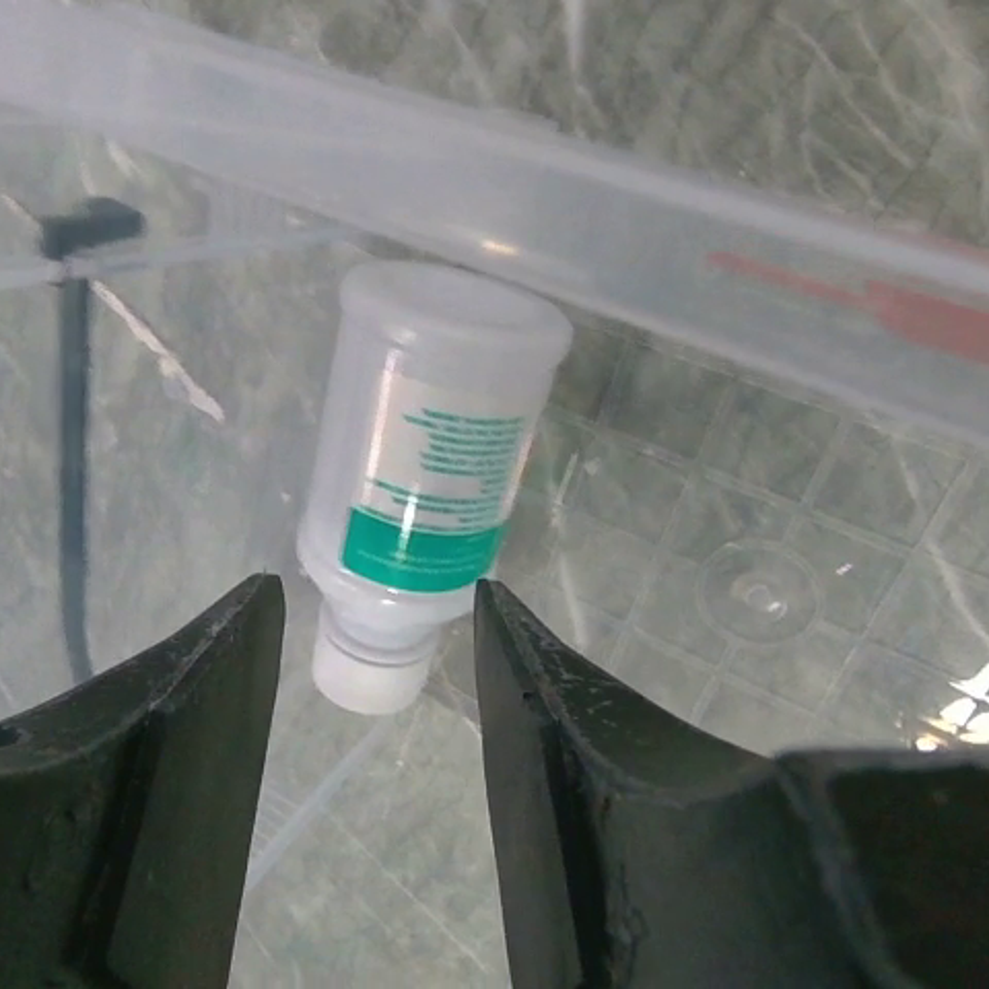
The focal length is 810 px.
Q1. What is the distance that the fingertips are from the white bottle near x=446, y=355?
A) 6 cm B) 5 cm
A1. B

